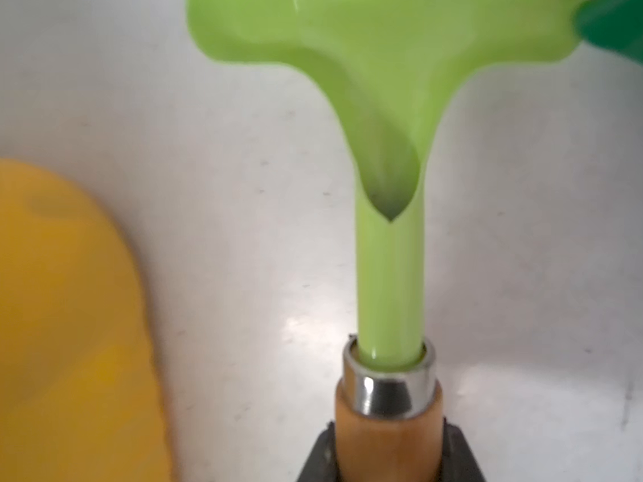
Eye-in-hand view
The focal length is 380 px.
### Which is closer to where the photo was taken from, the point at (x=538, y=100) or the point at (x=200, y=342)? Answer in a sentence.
The point at (x=538, y=100) is in front.

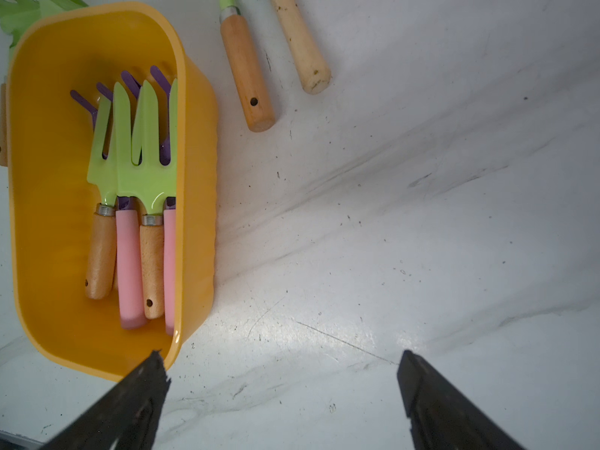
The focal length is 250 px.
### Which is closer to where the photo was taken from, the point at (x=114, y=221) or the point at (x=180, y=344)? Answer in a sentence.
The point at (x=180, y=344) is in front.

